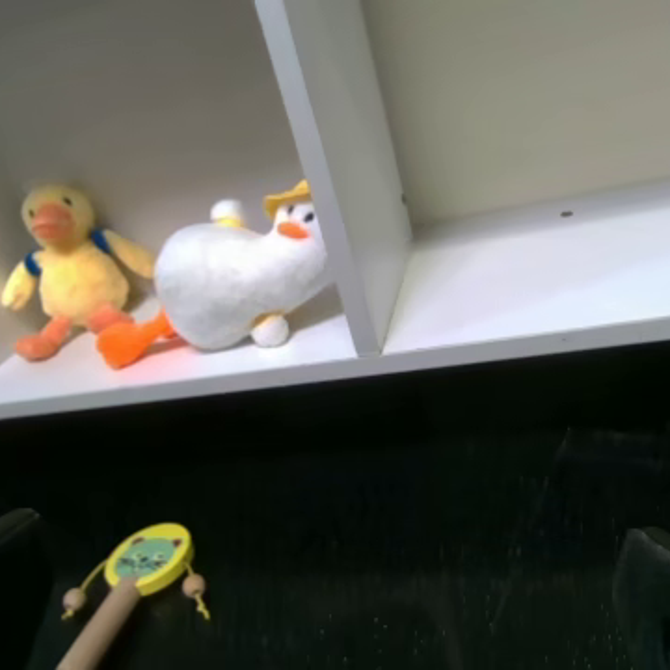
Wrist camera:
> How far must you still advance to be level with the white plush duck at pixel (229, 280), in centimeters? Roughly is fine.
20 cm ahead.
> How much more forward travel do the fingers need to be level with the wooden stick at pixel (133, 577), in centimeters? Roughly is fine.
Around 12 cm to go.
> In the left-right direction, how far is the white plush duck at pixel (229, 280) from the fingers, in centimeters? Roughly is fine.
About 7 cm to the left.
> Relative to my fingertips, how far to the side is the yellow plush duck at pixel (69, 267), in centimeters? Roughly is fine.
20 cm to the left, more or less.
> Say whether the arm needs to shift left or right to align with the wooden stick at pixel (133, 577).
I'd say left.
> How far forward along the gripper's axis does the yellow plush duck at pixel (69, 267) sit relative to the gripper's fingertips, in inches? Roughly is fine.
Close to 11 in.
